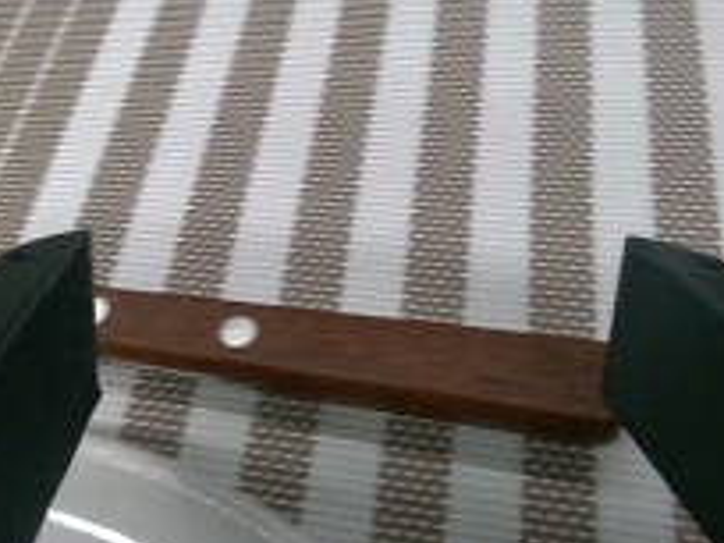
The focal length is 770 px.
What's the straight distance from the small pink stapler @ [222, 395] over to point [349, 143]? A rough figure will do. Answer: I can't answer that: there isn't a small pink stapler in the photo.
Distance of point [598, 459] from the lens? A rough figure will do. Answer: Depth: 13 cm.
At which pixel can you see the brown wooden handle, and how far away, in cm? Answer: [360, 360], 13 cm
